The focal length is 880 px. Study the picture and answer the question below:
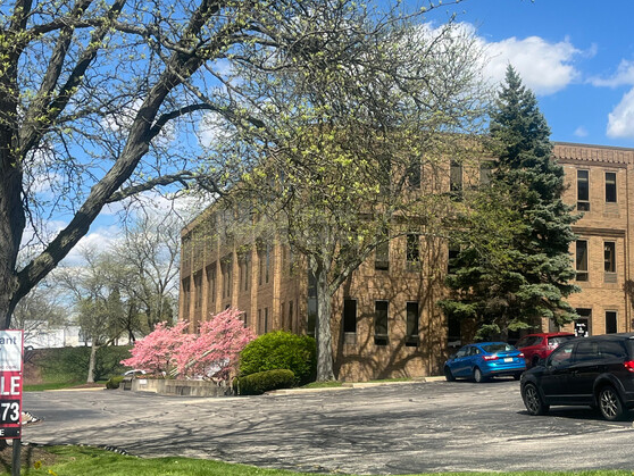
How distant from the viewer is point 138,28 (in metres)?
13.0

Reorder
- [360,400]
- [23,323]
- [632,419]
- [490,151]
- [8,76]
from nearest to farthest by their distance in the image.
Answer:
[8,76], [632,419], [360,400], [490,151], [23,323]

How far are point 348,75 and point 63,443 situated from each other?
9000 millimetres

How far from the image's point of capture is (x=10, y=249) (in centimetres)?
1337

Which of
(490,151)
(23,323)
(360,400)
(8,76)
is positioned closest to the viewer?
(8,76)

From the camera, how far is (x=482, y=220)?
120 ft

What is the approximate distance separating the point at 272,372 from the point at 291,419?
51.7ft

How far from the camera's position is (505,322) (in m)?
41.8

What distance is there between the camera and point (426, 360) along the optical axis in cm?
4400

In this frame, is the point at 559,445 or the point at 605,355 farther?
the point at 605,355

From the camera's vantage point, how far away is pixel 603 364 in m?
18.1

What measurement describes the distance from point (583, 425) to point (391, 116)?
771 centimetres

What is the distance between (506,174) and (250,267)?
17.3 metres

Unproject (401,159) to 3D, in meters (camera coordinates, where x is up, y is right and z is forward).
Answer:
(1.20, 1.29, 13.46)

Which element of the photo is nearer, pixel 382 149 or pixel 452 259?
pixel 382 149

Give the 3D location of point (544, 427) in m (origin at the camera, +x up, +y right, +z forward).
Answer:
(-3.69, 4.43, 17.21)

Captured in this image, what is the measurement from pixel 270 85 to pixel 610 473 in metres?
6.93

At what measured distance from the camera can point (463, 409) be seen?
22.3 metres

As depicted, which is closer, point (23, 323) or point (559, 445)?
point (559, 445)

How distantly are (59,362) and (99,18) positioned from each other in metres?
66.4

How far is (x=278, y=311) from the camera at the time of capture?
153 ft

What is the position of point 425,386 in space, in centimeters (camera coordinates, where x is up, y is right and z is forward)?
(-565, 412, 3358)

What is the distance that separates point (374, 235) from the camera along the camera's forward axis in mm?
33177
